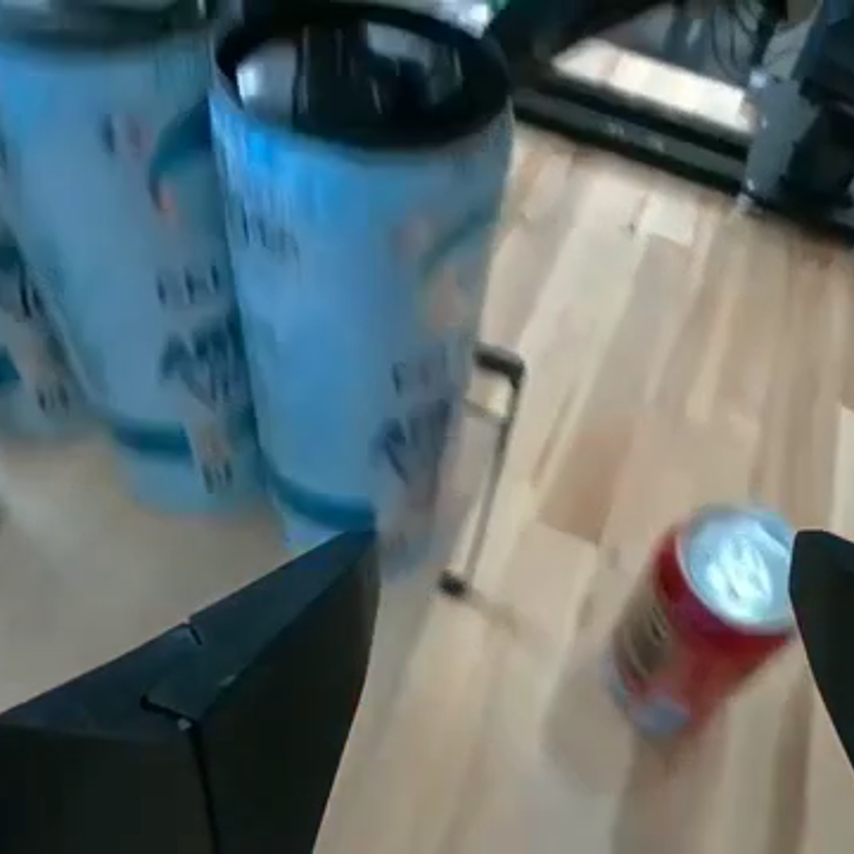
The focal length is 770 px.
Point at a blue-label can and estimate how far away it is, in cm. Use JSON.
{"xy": [364, 205], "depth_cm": 12.9}
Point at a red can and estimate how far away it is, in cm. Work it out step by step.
Position in the image: (705, 620)
Endpoints: (652, 563), (755, 669)
Size in the image = sqrt((755 - 652)**2 + (669 - 563)**2) = 148 px
Real size ~ 5.7 cm
Distance = focal length * real size / size in the image = 770 * 5.7 / 148 = 29.7 cm
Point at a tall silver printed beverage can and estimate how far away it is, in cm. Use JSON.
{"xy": [79, 86], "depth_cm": 13.1}
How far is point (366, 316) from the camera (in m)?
0.148
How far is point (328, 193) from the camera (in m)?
0.128
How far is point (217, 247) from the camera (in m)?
0.172
